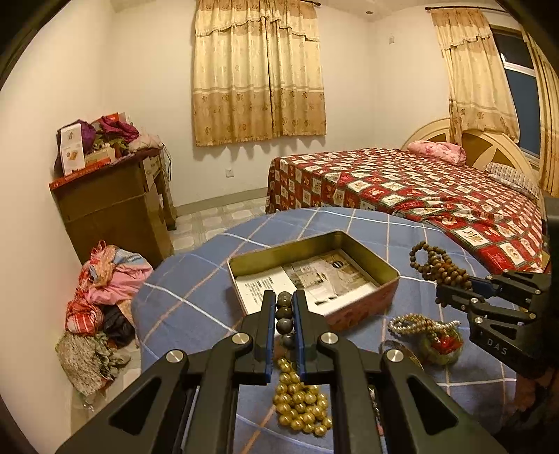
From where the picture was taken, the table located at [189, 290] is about 300 mm away.
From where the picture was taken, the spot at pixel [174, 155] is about 1890 mm away.
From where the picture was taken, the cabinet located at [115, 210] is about 886 mm away.
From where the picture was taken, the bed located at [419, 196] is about 617 mm away.
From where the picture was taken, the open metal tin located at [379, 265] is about 290 mm away.
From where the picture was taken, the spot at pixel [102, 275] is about 742 mm away.
